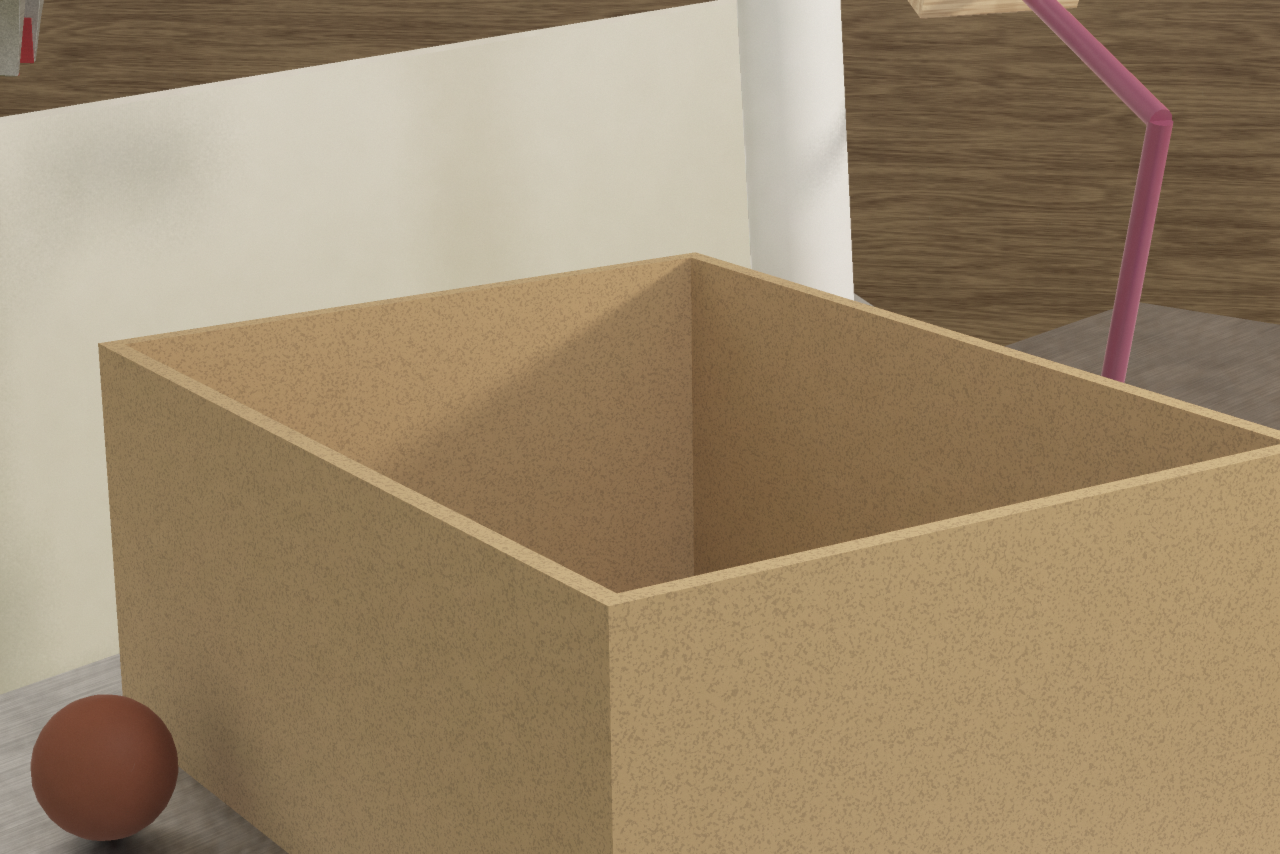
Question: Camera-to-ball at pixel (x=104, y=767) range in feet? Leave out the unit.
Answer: 3.5

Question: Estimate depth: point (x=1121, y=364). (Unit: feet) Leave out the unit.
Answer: 4.4

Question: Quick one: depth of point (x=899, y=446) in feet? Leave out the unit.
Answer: 3.9

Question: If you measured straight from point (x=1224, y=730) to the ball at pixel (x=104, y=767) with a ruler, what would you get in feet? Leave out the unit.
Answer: 1.4

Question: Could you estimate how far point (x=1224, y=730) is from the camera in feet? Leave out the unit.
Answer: 3.2

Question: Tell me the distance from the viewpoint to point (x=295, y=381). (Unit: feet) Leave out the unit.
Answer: 3.9

